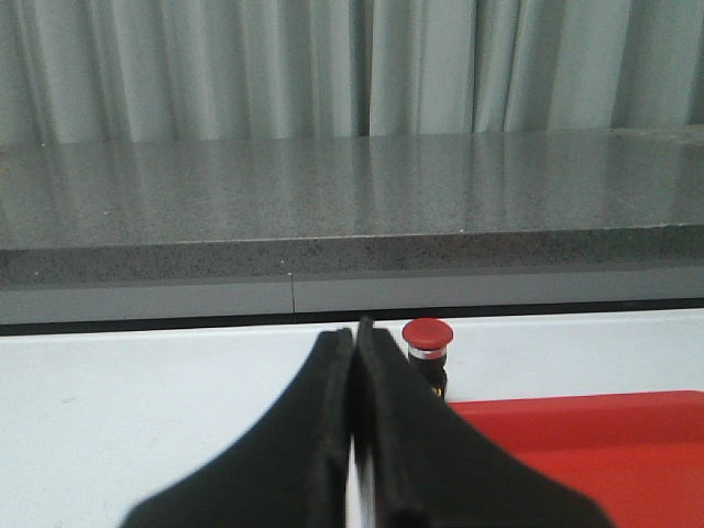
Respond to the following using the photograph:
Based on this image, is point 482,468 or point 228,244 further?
point 228,244

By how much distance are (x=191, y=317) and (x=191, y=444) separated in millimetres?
196

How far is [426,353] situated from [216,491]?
0.342 m

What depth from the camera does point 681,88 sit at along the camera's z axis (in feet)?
3.687

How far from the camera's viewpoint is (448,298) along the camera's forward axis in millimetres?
582

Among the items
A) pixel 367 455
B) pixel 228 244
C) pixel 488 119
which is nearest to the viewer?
pixel 367 455

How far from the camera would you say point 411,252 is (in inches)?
21.46

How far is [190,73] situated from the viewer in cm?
105.0

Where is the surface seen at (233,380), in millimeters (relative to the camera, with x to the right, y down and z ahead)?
(-106, 125, 481)

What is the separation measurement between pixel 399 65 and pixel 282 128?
10.63 inches

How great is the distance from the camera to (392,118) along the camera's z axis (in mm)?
1131

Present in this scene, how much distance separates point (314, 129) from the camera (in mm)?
1146

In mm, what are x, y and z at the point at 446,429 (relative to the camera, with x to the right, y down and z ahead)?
(13, 27, 77)

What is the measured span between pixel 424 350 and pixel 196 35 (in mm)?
844

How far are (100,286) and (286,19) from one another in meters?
0.677

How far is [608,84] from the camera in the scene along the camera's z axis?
1108 mm

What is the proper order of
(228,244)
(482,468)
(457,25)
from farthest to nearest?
1. (457,25)
2. (228,244)
3. (482,468)

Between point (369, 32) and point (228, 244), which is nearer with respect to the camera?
point (228, 244)

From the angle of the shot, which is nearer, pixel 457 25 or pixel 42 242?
pixel 42 242

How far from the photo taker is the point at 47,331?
575mm

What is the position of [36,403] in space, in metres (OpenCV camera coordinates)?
(-0.266, 0.138, 0.458)

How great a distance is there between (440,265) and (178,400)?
276mm

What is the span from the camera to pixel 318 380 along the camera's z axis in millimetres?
96
